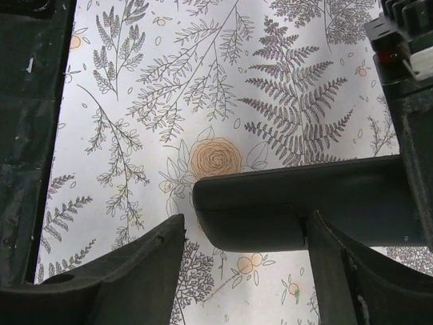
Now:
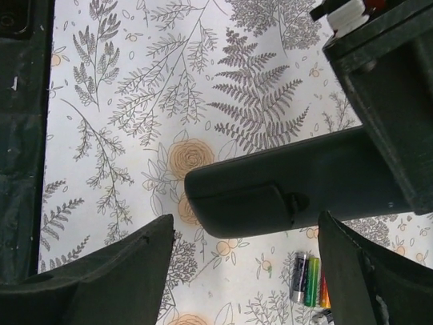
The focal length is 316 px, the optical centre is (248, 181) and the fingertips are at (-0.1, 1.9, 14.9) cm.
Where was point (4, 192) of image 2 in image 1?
[7, 184]
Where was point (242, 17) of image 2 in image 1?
[284, 5]
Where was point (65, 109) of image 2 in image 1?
[80, 96]
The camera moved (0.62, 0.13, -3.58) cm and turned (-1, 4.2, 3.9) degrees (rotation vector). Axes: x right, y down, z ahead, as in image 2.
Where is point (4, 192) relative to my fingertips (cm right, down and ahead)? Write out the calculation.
In image 1: (7, 184)
Lens distortion: small
Without the rotation = (7, 184) rotated by (1, -4.2, -3.9) degrees = (-31, 197)
Parallax in x = -31 − 4 = -35 px
Pixels from centre = -31 − 248 = -279 px
Depth = (focal length × move right − pixels from centre × move ahead) / parallax = (316 × 0.62 − (-279) × (-3.58)) / (-35) = (195.92 − 998.82) / (-35) = -802.9 / (-35) = 22.9 cm
Right of the camera ≈ -18.0 cm
Down from the camera ≈ 0.8 cm
Offset = (right, down, depth) − fingertips = (-18.0, 0.8, 22.9) − (-0.1, 1.9, 14.9) = (-17.9, -1.1, 8.0) cm
Is that point where the fingertips would close? no
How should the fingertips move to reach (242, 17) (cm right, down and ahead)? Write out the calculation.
In image 1: (284, 5)
Lens distortion: small
Without the rotation = (284, 5) rotated by (1, -4.2, -3.9) degrees = (249, -3)
Parallax in y = -3 − 17 = -20 px
Pixels from centre = -3 − 181 = -184 px
Depth = (focal length × move down − pixels from centre × move ahead) / parallax = (316 × 0.13 − (-184) × (-3.58)) / (-20) = (41.08 − 658.72) / (-20) = -617.64 / (-20) = 30.9 cm
Right of the camera ≈ -0.5 cm
Down from the camera ≈ -16.2 cm
Offset = (right, down, depth) − fingertips = (-0.5, -16.2, 30.9) − (-0.1, 1.9, 14.9) = (-0.4, -18.1, 16.0) cm
Is that point where the fingertips would close? no
